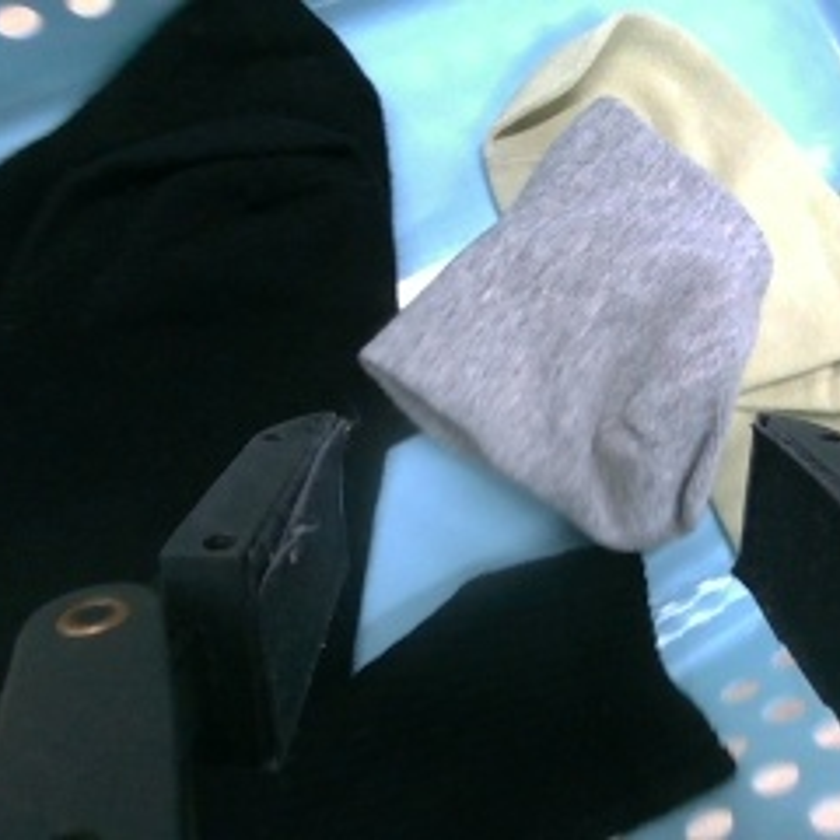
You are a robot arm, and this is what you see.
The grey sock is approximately 0.077 metres in width.
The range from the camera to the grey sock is 0.162 metres.
